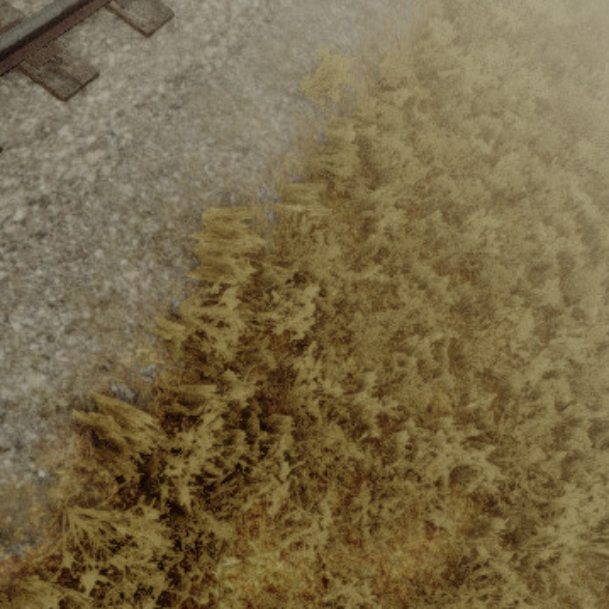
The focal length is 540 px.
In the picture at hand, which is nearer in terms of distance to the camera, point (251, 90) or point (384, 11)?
point (251, 90)

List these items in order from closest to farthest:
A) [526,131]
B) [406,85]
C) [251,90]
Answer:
1. [251,90]
2. [406,85]
3. [526,131]

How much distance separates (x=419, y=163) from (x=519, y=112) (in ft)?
8.57

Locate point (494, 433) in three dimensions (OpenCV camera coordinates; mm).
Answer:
(2003, 1363, 5617)

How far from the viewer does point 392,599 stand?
4.49 metres

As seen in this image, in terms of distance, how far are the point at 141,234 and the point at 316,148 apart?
7.54ft

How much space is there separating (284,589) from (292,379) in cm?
167

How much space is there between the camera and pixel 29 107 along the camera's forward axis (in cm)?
414

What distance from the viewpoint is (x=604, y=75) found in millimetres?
8990

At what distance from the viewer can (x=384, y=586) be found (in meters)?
4.50

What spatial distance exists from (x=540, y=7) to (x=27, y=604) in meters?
9.85

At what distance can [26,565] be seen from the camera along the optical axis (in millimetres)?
3399

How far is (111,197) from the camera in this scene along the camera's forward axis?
4291 mm

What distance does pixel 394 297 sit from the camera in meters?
5.43

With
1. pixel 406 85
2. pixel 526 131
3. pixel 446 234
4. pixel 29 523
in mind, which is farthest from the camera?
pixel 526 131

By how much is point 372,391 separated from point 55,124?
334 cm

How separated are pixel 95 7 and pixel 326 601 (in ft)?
16.6

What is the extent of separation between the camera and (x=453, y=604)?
4269 mm

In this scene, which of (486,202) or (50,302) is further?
(486,202)

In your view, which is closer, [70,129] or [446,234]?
[70,129]

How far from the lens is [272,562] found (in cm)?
422

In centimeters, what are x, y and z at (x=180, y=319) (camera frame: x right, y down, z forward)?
(-97, 13, 430)

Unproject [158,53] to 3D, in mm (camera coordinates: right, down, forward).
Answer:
(-1273, -2195, 4867)
